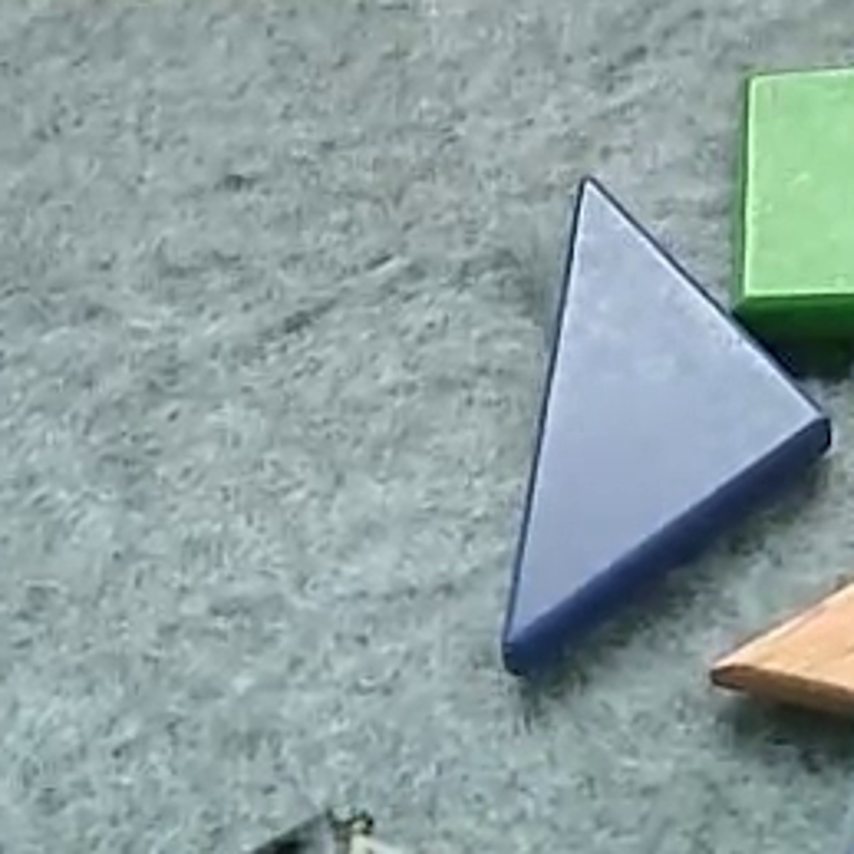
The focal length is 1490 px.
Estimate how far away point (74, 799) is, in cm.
18.6
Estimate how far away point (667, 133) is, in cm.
19.7
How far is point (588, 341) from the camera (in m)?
0.179
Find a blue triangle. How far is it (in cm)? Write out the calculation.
Location: (677, 427)
Opposite edges: (542, 423), (805, 467)
Apparent span = √((805 − 542)² + (467 − 423)²) = 267 px
Actual span ≈ 3.1 cm
Depth = focal length × actual span ÷ apparent span = 1490 × 3.1 ÷ 267 = 17.3 cm
